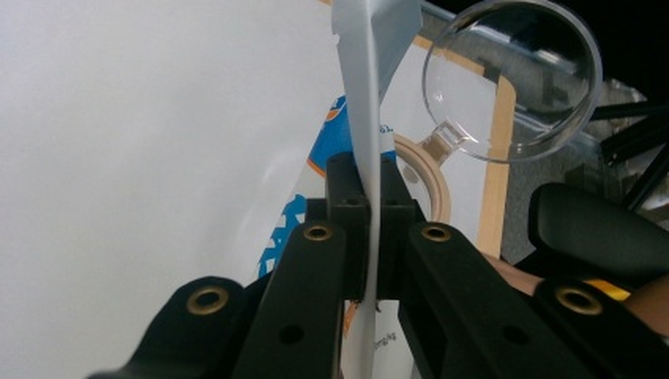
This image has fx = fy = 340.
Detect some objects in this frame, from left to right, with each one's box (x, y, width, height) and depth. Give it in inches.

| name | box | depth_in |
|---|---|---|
| beige tape roll | [394, 134, 57, 89] | 8.0 |
| black chair | [428, 0, 241, 210] | 43.6 |
| black chair | [516, 183, 153, 108] | 14.5 |

